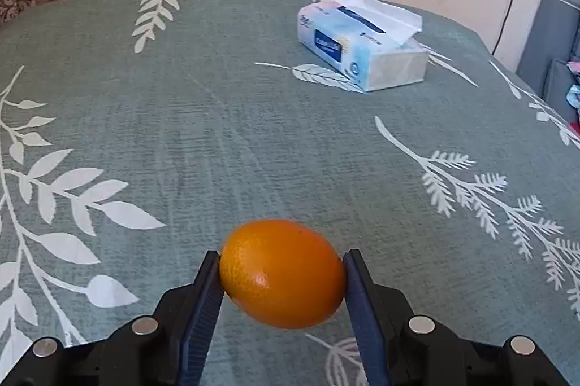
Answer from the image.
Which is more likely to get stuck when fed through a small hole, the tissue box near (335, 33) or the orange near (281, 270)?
the tissue box

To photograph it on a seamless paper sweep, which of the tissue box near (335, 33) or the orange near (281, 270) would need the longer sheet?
the tissue box

